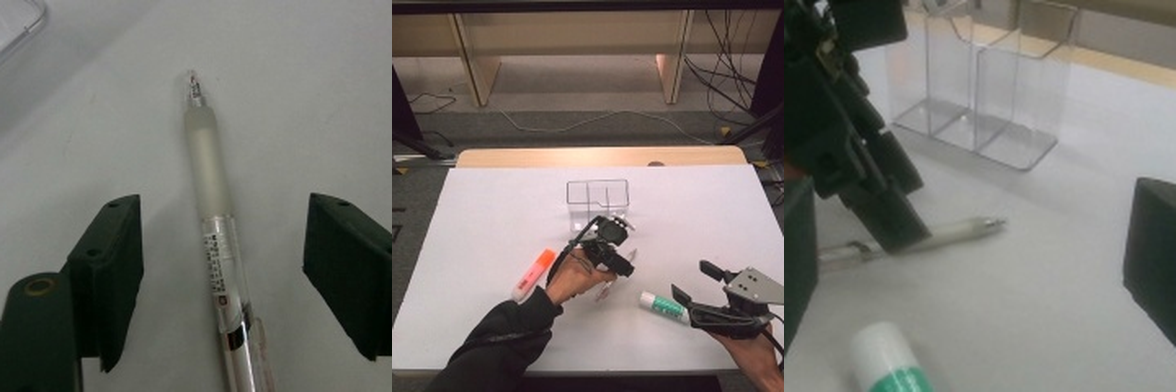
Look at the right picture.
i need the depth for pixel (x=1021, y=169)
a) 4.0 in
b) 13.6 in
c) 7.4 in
b) 13.6 in
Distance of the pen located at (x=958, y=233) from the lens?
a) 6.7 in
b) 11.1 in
b) 11.1 in
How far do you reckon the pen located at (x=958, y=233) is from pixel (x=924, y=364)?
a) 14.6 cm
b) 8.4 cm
b) 8.4 cm
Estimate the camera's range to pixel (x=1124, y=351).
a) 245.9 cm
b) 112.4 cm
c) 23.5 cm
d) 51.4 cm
c) 23.5 cm
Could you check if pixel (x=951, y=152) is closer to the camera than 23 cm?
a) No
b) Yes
a) No
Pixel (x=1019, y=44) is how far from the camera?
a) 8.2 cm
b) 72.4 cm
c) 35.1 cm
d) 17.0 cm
c) 35.1 cm
